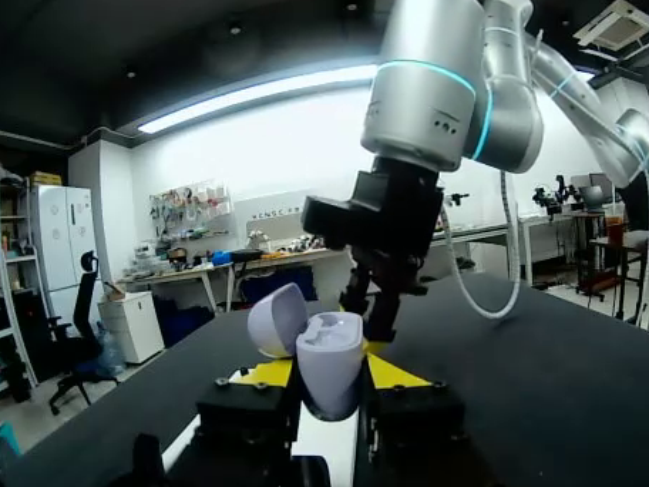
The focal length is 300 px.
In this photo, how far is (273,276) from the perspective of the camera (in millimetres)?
2816

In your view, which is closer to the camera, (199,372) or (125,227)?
(199,372)

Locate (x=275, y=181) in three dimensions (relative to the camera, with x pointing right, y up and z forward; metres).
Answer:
(-0.539, 0.676, 3.212)

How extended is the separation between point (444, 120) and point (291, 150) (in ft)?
10.36

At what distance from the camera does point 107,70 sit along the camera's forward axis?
2.49 metres

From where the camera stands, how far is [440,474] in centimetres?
5.0

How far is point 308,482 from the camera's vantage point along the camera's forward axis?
0.12 metres

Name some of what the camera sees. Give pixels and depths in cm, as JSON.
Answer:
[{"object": "case", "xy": [328, 346], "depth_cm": 10.3}]

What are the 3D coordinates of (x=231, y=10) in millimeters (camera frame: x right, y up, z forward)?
(-985, 2383, 2290)

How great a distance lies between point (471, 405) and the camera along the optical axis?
21.5 cm

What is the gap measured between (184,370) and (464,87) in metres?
0.49

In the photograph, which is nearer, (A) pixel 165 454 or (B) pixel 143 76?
(A) pixel 165 454

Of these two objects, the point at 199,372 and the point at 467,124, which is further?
the point at 199,372

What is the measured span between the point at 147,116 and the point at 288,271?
2.53 meters

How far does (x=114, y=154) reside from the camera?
10.125ft

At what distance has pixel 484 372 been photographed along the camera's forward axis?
0.26m

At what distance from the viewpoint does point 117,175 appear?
10.233 ft

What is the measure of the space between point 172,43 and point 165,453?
3.71 meters
